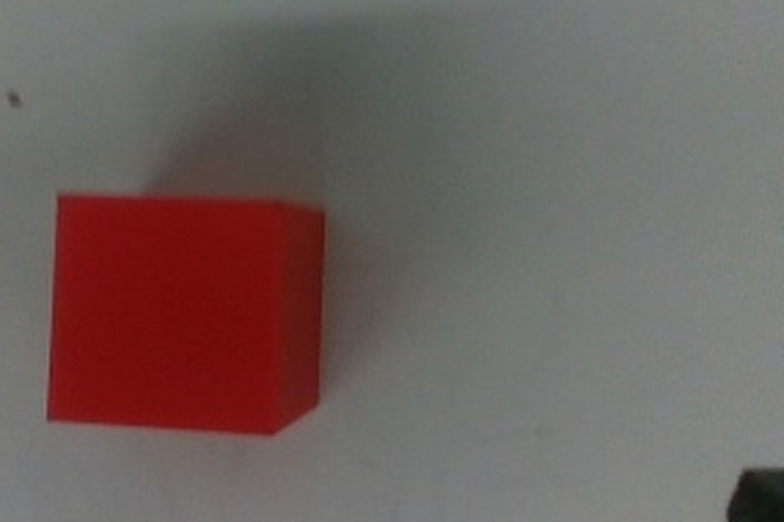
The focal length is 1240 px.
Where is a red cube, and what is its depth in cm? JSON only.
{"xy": [185, 273], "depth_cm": 24.3}
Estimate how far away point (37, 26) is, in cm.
32.0
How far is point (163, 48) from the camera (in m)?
0.313
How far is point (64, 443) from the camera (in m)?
0.311
